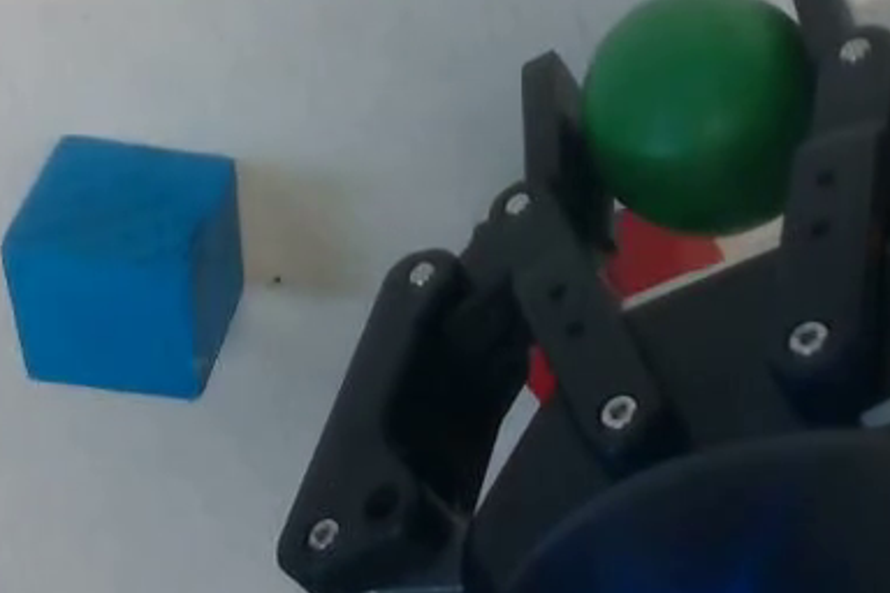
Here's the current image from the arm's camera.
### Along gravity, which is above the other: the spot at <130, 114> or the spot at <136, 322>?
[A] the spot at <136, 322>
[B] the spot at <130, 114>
A

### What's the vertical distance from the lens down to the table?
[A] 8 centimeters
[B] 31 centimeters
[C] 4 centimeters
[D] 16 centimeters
B

